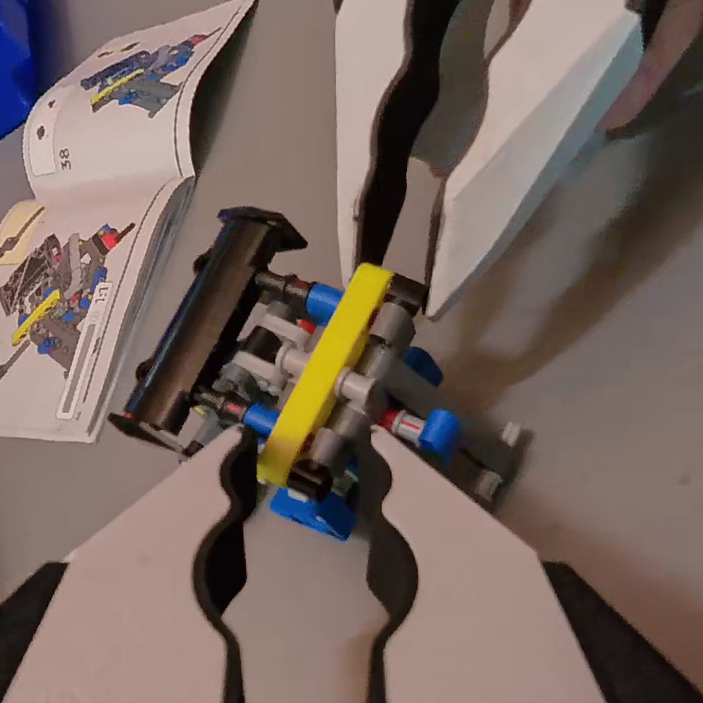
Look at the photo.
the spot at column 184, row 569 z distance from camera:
9 cm
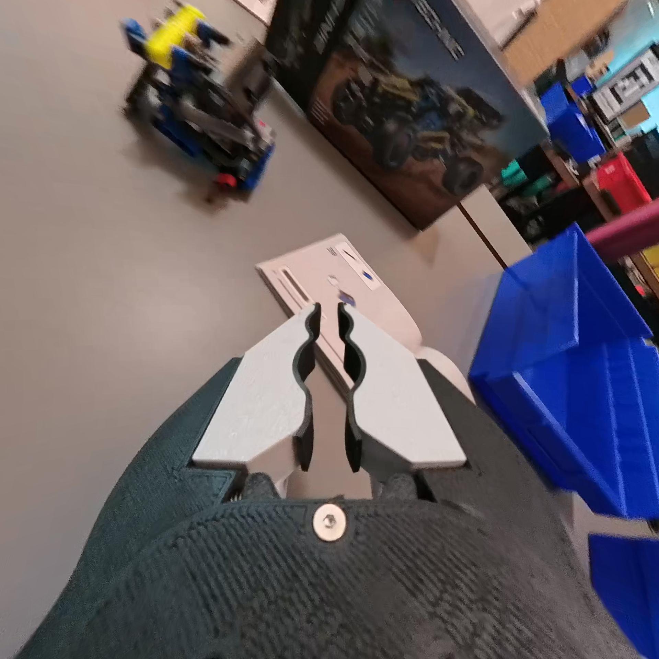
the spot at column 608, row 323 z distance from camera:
43 cm
